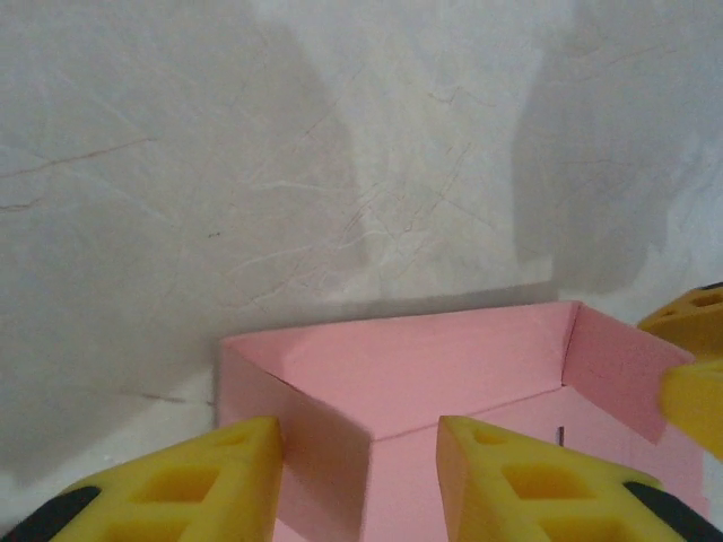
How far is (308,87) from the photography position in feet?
0.401

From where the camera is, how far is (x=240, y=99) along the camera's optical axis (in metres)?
0.112

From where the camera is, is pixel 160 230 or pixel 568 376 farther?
pixel 568 376

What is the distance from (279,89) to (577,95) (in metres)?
0.137

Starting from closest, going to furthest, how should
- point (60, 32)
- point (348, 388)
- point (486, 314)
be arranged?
point (60, 32)
point (348, 388)
point (486, 314)

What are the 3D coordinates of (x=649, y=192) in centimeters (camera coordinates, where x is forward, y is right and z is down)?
(22.3, 14.9, -4.1)

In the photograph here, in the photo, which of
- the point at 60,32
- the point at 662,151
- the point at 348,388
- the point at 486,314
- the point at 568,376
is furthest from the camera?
the point at 662,151

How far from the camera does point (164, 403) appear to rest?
0.107 meters

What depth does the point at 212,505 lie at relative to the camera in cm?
5.9

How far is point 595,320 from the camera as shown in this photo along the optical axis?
0.171 metres

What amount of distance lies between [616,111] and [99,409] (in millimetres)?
232

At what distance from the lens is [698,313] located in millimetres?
153

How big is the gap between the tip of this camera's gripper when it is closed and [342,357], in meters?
0.037

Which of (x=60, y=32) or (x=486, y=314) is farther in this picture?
(x=486, y=314)

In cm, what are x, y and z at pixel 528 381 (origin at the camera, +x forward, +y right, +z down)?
(17.5, 6.8, 4.3)

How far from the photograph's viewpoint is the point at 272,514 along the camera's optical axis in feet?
0.279

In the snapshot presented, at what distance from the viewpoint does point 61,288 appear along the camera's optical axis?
95mm

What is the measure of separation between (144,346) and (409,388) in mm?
81

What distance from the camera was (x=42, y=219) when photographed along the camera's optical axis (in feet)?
0.302

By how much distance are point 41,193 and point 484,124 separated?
0.135 meters

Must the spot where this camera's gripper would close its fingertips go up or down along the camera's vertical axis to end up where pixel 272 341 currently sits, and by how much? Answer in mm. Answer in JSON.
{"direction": "up", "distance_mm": 17}

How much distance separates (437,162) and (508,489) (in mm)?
109

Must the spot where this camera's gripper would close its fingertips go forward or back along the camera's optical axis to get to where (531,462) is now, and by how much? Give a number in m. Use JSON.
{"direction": "back", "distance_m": 0.023}

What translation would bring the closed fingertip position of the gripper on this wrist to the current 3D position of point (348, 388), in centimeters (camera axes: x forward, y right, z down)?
(3.8, -0.3, -0.1)

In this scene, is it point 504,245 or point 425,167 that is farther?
point 504,245

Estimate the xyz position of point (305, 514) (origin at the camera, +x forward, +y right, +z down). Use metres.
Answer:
(0.093, -0.010, 0.051)

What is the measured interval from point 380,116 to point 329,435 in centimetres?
9.4
